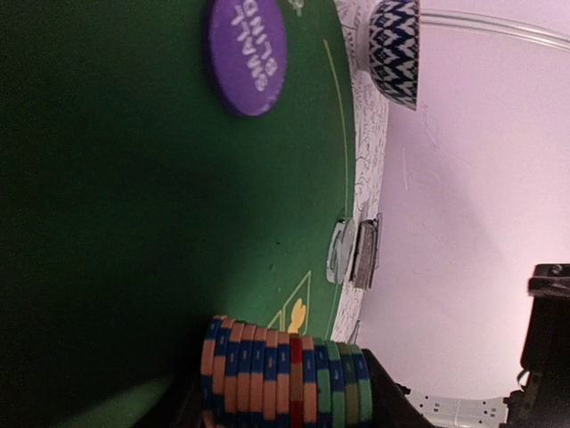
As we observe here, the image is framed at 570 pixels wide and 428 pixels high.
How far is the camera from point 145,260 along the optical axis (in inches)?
2.63

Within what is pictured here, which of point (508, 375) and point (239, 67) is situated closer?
point (239, 67)

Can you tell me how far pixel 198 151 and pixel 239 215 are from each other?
0.105 ft

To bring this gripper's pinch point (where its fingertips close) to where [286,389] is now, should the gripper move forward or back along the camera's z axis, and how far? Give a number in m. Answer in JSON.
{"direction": "back", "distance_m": 0.027}

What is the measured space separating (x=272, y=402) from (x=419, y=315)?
0.705 m

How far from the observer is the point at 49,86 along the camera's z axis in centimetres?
3.8

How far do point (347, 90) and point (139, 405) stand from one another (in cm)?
23.0

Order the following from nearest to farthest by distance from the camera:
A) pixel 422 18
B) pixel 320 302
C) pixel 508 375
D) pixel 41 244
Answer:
pixel 41 244
pixel 320 302
pixel 422 18
pixel 508 375

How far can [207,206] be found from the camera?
8.6cm

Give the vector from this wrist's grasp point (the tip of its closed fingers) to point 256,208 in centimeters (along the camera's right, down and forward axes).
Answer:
(-1.0, -5.3, 2.2)

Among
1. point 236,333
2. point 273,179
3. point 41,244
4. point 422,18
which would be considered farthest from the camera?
point 422,18

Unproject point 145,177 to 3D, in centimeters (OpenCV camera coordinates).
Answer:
(-3.1, -0.7, 6.3)

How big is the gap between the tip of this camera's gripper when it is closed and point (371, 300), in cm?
65.5

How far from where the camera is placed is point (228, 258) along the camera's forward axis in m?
0.102

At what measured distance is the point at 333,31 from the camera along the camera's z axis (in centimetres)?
16.7

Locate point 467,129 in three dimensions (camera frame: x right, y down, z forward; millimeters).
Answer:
(389, -170, 545)

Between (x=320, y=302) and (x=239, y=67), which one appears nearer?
(x=239, y=67)

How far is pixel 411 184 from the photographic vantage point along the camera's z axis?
616 millimetres

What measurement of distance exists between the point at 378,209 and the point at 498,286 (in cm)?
34.6

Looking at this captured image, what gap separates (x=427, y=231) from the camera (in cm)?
61.8

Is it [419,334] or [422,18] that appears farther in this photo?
[419,334]

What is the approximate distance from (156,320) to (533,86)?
2.452 feet

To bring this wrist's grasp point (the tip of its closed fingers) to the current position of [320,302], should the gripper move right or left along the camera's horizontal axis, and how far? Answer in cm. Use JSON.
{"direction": "right", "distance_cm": 3.1}

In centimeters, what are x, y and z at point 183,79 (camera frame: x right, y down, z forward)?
(-2.4, -3.2, 6.7)

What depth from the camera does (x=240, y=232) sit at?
0.350 ft

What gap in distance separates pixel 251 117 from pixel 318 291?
16.7cm

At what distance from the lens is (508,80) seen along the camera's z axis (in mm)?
481
